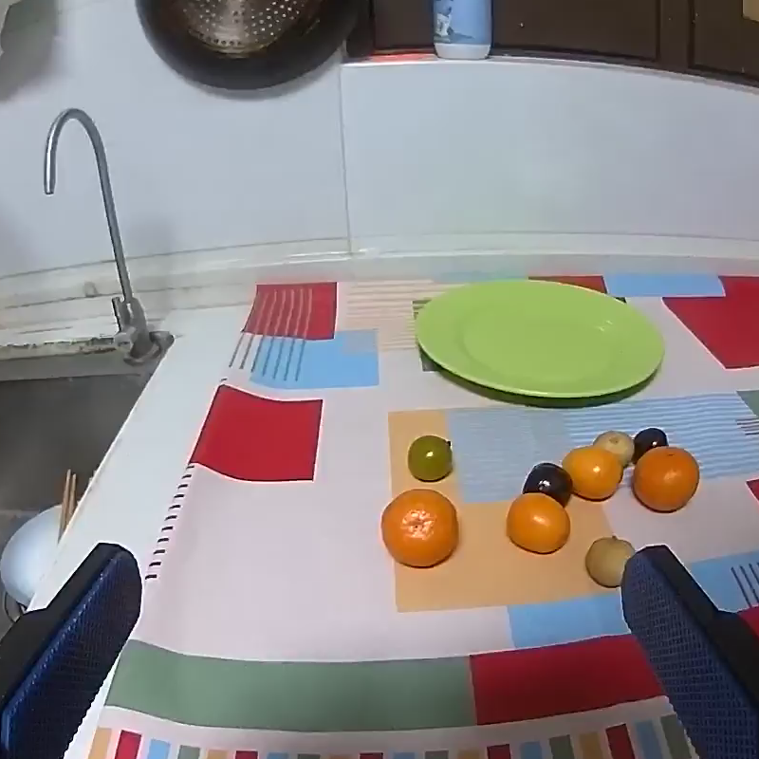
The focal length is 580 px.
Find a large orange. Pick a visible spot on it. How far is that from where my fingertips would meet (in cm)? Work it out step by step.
Where the fingertips would meet: pixel (380, 535), depth ≈ 13.1 cm
Large orange: pixel (538, 525), depth ≈ 29.6 cm
Ahead = object depth − fingertip depth = 29.6 − 13.1 = 16.5 cm
Right of the fingertips ≈ 8.3 cm
Down from the fingertips ≈ 4.0 cm
Straight-line distance = √(ahead² + right² + down²) = √(16.5² + 8.3² + 4.0²) = 18.9 cm
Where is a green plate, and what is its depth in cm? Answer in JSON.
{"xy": [517, 336], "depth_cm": 51.8}
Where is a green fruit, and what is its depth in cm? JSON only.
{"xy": [427, 452], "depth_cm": 35.7}
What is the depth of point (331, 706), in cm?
23.2
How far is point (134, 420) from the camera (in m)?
0.437
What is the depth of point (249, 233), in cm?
60.4
